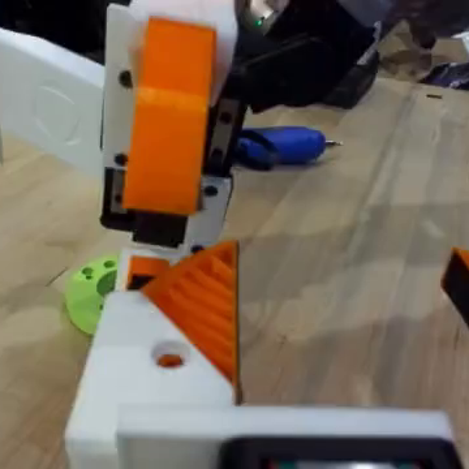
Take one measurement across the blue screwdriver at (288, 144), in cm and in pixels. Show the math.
Physical span ≈ 4.7 cm
Endpoints: (287, 127), (290, 165)
Span in pixels = √((290 − 287)² + (165 − 127)²) = 38 px
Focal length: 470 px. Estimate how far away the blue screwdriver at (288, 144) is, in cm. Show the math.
Distance from the camera = focal length × physical span / span in pixels = 470 × 4.7 / 38 = 58.1 cm
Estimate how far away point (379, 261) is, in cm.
46.2
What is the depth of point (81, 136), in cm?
25.4
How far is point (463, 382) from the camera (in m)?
0.35
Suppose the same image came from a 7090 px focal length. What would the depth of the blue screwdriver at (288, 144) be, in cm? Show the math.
Distance from the camera = focal length × physical span / span in pixels = 7090 × 4.7 / 38 = 876.9 cm
